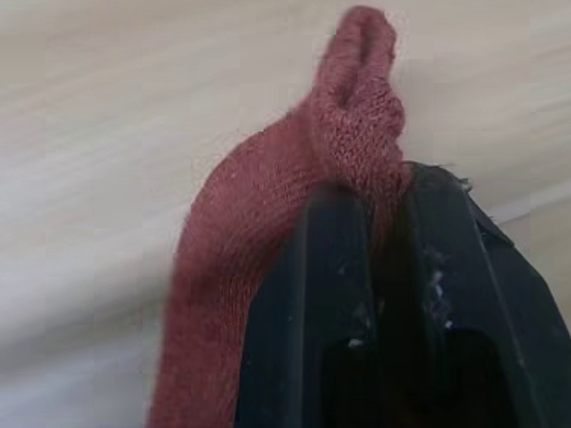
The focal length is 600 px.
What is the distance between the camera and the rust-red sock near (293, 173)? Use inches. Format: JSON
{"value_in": 3.9}
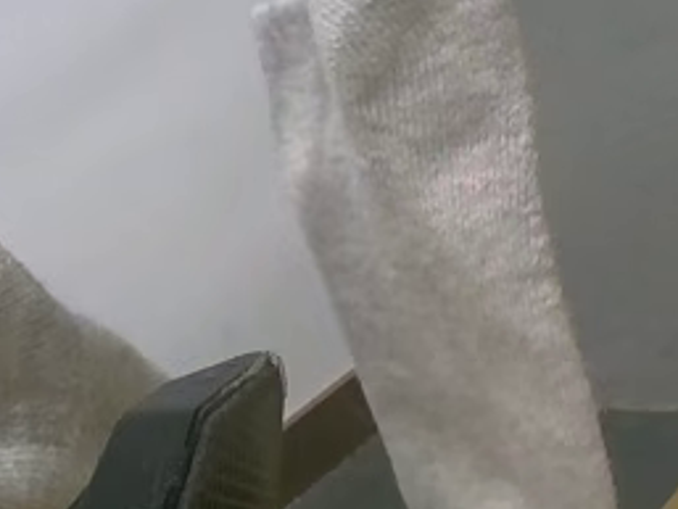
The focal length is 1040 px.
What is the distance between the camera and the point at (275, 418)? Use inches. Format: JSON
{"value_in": 4.1}
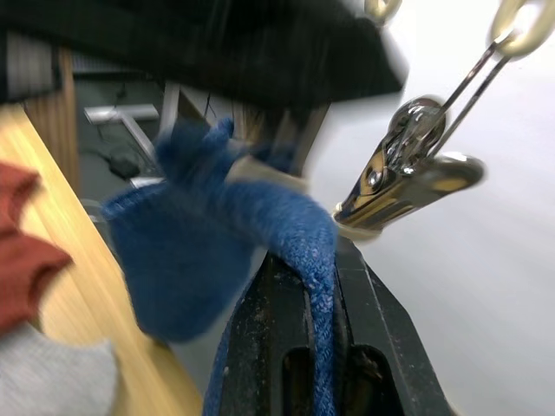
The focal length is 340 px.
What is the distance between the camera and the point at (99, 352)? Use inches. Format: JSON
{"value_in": 8.5}
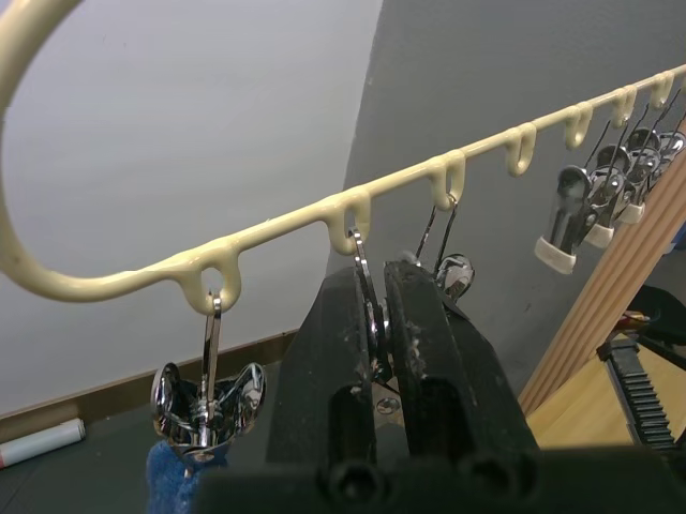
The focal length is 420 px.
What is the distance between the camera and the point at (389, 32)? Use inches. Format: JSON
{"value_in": 32.3}
